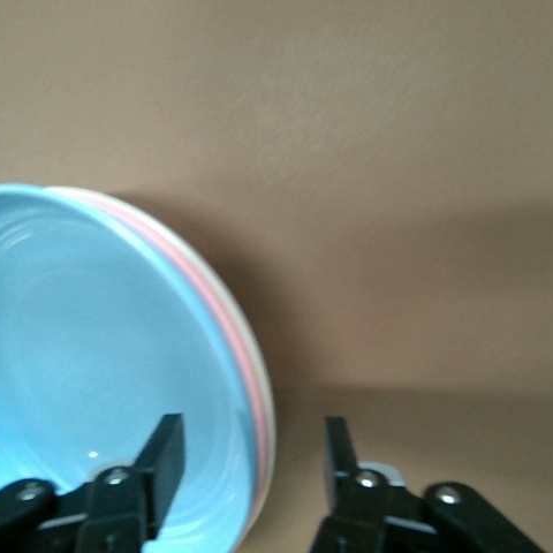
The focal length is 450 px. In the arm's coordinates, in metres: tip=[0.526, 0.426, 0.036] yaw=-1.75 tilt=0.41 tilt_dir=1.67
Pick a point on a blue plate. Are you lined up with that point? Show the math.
Blue plate: at (60, 334)
Spot straight below the gripper: (256, 439)
Offset right in the image ≈ -0.113 m
Offset up in the image ≈ 0.020 m
Image right, in the arm's axes = (cos(yaw), sin(yaw)) = (cos(-1.75), sin(-1.75)) = (-0.178, -0.984)
Image up, in the arm's axes = (-sin(yaw), cos(yaw)) = (0.984, -0.178)
Move = offset right · image right + offset up · image up = -0.113 · (-0.178, -0.984) + 0.020 · (0.984, -0.178) = (0.040, 0.108) m
Target = tip + move = (0.526, 0.426) + (0.040, 0.108) = (0.566, 0.534) m
Distance to move = √(0.040² + 0.108²) = 0.115 m
Lined up (within 0.02 m)? 0.115 ≥ 0.02, so no
